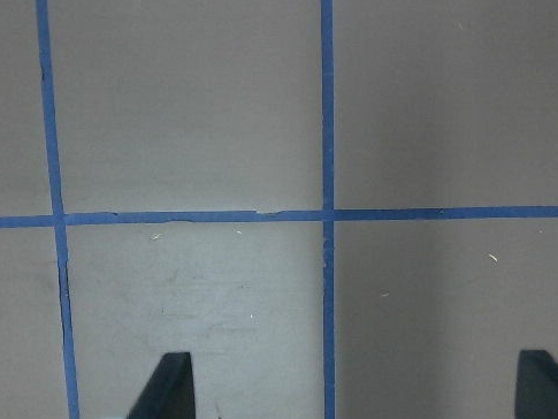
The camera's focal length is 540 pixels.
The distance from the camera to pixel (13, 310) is 0.504 meters.
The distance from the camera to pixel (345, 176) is 0.470 meters.
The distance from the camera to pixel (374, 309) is 0.481 meters.
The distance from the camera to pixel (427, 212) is 0.469 meters.
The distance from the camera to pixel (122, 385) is 0.506 meters.
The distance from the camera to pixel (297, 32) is 0.460 meters.
